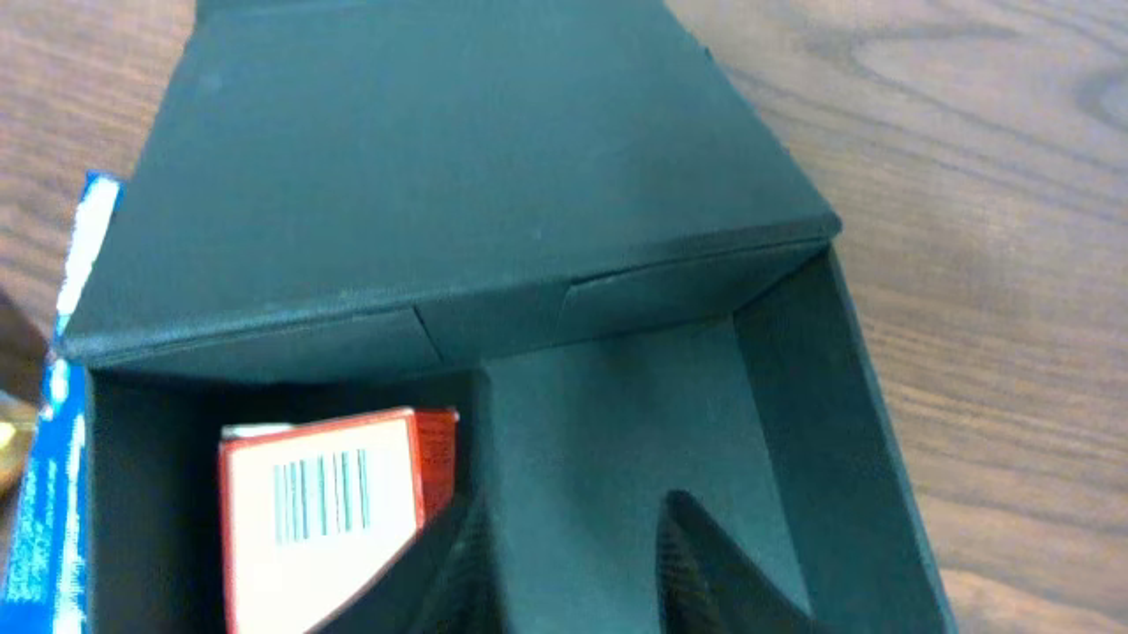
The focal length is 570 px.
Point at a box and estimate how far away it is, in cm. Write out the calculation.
Pixel: (471, 212)
Edges: (74, 316), (853, 316)
Size in pixels = 853 - 74 = 779 px
Physical size ≈ 19.8 cm
Depth = focal length × physical size / size in pixels = 570 × 19.8 / 779 = 14.5 cm
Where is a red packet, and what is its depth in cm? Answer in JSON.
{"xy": [335, 485], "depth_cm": 15.5}
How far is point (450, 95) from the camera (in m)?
0.190
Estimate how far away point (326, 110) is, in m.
0.186
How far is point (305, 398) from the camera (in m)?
0.205
